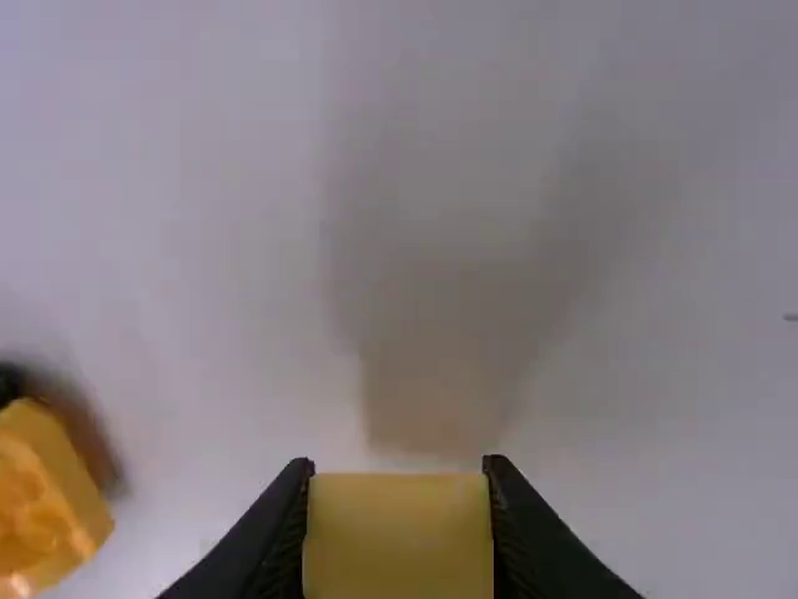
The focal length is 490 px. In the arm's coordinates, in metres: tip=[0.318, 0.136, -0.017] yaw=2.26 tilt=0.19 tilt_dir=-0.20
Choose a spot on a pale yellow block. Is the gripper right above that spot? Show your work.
Pale yellow block: pixel (389, 535)
Going straight down, the gripper lands at: (404, 484)
Error right in the image ≈ 0.000 m
Error up in the image ≈ 0.001 m
Image right, in the arm's axes = (cos(yaw), sin(yaw)) = (cos(2.26), sin(2.26)) = (-0.636, 0.772)
Image up, in the arm's axes = (-sin(yaw), cos(yaw)) = (-0.772, -0.636)
Move = error right × image right + error up × image up = 0.000 × (-0.636, 0.772) + 0.001 × (-0.772, -0.636) = (-0.001, -0.001) m
New position = tip + move = (0.318, 0.136) + (-0.001, -0.001) = (0.317, 0.135) m
Length of the move = √((-0.001)² + (-0.001)²) = 0.001 m
Lined up (within 0.02 m)? 0.001 < 0.02, so yes
